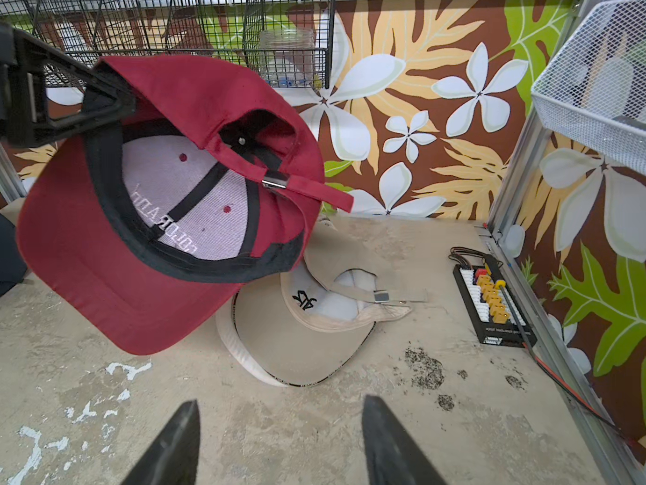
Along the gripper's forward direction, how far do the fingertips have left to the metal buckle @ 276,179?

19.7cm forward.

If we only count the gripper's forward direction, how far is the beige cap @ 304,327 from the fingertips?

Still 27.5cm.

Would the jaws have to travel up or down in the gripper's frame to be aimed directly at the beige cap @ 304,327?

Move the gripper down.

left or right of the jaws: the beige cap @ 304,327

Easy: right.

